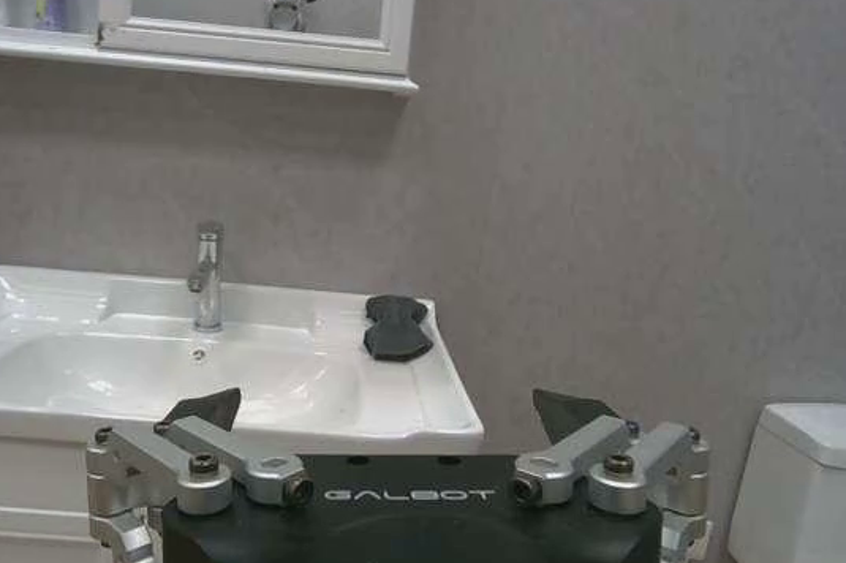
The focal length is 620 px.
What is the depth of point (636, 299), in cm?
105.2
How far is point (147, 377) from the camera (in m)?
0.925
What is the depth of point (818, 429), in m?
0.984
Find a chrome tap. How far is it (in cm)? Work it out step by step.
Location: (204, 279)
Endpoints: (203, 331), (205, 222)
Apparent span = sqrt((205 - 203)^2 + (331 - 222)^2) = 109 px
Actual span: about 18.6 cm
Depth = focal length * actual span / apparent span = 620 * 18.6 / 109 = 105.8 cm
